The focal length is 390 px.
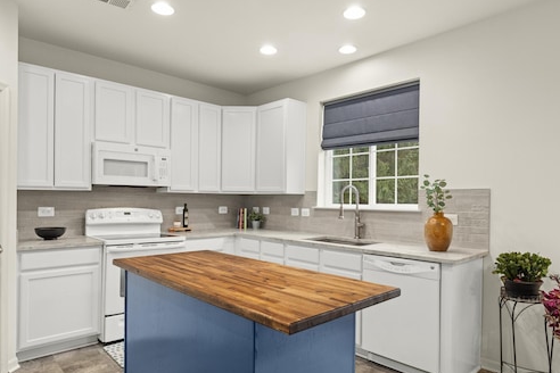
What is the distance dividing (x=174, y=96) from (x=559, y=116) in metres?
3.54

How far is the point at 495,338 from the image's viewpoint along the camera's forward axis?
287cm

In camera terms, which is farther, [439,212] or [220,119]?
[220,119]

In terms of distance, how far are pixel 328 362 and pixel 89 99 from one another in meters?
3.21

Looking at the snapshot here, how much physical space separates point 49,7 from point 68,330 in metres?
2.52

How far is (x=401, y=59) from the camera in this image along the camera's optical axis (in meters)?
3.59

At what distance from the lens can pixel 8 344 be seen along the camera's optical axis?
2.82 metres

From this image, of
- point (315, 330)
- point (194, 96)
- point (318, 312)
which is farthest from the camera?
point (194, 96)

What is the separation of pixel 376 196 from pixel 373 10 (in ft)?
5.69

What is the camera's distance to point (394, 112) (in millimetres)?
3671

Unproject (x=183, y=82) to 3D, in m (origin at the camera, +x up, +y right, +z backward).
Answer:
(1.23, -1.14, -4.73)

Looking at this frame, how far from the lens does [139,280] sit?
83.5 inches

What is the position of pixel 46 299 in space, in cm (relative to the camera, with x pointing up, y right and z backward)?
(-89, -183, -307)

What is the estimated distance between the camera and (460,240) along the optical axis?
3.10 m

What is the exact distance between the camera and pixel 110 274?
11.0ft

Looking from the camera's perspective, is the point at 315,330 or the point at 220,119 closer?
the point at 315,330

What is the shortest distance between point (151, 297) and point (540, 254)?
2.59 m

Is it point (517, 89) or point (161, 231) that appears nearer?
point (517, 89)

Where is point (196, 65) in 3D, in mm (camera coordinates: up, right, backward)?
(1290, -890, -4254)

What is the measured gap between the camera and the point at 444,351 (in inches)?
99.9

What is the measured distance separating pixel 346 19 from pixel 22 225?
331 centimetres

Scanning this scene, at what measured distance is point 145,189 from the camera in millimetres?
4308

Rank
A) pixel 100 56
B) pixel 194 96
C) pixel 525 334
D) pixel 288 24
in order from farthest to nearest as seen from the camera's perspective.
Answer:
pixel 194 96 > pixel 100 56 > pixel 288 24 > pixel 525 334
